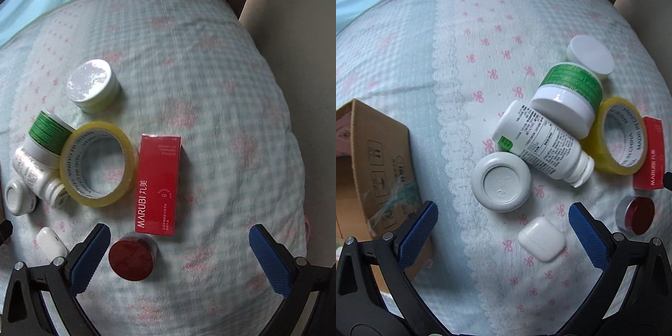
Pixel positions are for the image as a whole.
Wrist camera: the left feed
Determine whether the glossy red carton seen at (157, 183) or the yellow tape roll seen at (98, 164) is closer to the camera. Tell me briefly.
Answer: Closer: the glossy red carton
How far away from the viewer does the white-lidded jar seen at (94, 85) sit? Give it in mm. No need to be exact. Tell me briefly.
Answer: I'd estimate 187 millimeters.
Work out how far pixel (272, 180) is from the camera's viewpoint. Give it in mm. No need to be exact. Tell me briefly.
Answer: Roughly 218 millimeters from the viewpoint.
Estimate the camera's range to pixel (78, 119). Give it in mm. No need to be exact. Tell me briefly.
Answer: About 223 millimeters from the camera.
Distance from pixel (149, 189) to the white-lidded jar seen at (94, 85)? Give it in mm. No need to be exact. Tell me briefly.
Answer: About 158 millimeters.
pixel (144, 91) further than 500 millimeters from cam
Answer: No
